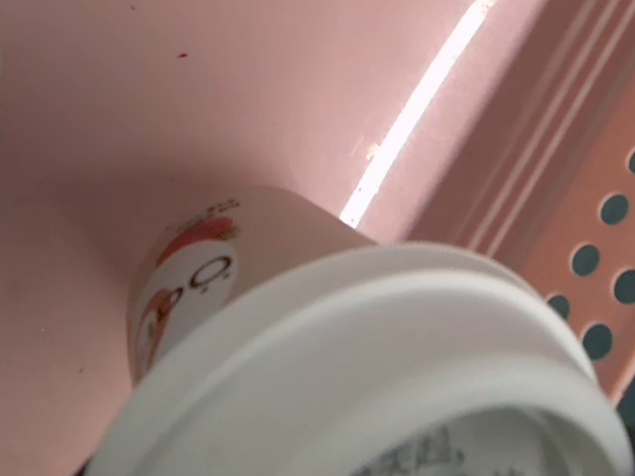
<question>What distance is there between pixel [392, 152] and pixel [301, 338]?
(A) 18.0 cm
(B) 5.4 cm
(C) 9.9 cm
(D) 32.7 cm</question>
<answer>C</answer>
<question>In this picture, how far from the camera is pixel [57, 178]?
(A) 14.6 cm
(B) 21.5 cm</question>
<answer>A</answer>
<question>What's the depth of pixel [408, 345] in this frame?
(A) 10.7 cm
(B) 7.5 cm</question>
<answer>B</answer>
<question>Which is at a greater distance from the camera, pixel [301, 338] or pixel [392, 152]?
(A) pixel [392, 152]
(B) pixel [301, 338]</question>
<answer>A</answer>
<question>What is the depth value of pixel [565, 89]?
(A) 29.6 cm
(B) 17.7 cm
(C) 49.5 cm
(D) 82.7 cm</question>
<answer>B</answer>
<question>Camera distance of pixel [587, 304]?
(A) 16.6 cm
(B) 8.5 cm
(C) 2.2 cm
(D) 4.3 cm</question>
<answer>A</answer>
